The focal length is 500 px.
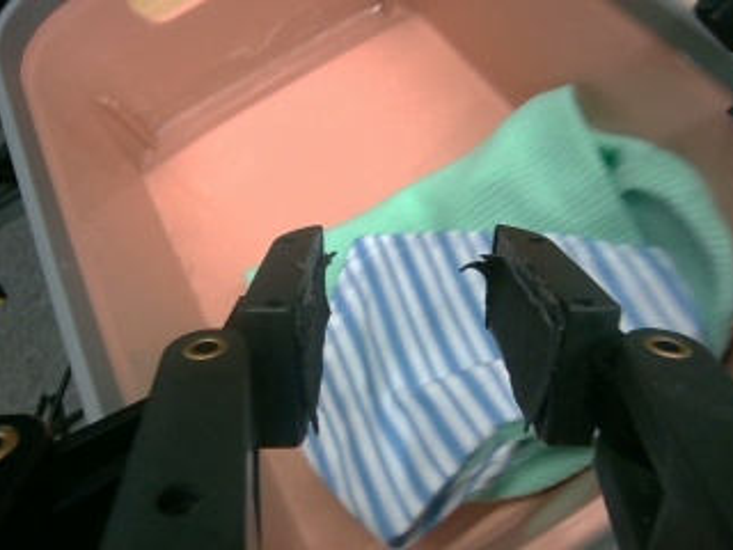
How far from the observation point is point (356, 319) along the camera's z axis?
182mm

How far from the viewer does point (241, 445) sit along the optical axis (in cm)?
5.8

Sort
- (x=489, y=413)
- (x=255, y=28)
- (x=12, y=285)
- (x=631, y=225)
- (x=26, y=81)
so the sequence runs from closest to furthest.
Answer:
(x=489, y=413), (x=631, y=225), (x=26, y=81), (x=255, y=28), (x=12, y=285)

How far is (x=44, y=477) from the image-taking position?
0.060 metres

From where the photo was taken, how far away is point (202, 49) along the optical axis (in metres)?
0.254

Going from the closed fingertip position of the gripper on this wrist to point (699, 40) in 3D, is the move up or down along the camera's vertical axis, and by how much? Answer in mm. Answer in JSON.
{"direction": "up", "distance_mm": 70}

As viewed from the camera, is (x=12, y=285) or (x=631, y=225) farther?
(x=12, y=285)

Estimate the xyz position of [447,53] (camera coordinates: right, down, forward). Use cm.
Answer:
(4.3, -11.6, 26.0)

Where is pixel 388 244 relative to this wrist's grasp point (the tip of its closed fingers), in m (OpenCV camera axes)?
(-0.003, -0.014, 0.084)

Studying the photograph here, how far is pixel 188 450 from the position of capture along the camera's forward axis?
0.058 m

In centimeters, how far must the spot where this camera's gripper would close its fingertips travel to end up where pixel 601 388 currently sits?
4.4

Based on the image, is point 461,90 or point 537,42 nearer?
point 537,42

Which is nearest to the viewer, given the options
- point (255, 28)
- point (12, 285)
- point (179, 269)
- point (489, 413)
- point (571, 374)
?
point (571, 374)

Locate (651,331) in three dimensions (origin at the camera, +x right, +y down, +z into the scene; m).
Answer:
(0.045, 0.009, 0.077)

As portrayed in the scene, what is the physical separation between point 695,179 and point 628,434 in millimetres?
117

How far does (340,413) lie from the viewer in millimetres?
171

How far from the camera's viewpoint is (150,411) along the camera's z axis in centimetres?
6.4

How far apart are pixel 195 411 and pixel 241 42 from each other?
24.6cm

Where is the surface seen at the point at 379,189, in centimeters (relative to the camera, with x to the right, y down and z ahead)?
(0.6, -4.1, 23.7)

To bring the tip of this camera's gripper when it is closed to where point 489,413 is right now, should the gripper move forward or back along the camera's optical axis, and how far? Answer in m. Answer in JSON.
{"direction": "forward", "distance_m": 0.043}

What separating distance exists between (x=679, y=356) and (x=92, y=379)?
136 mm

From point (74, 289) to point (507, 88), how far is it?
7.85 inches

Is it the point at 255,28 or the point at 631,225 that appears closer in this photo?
the point at 631,225

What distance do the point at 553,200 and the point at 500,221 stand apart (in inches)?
0.81

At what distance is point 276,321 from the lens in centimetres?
8.2

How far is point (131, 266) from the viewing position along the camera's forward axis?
7.48 inches

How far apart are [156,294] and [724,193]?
20.4 centimetres
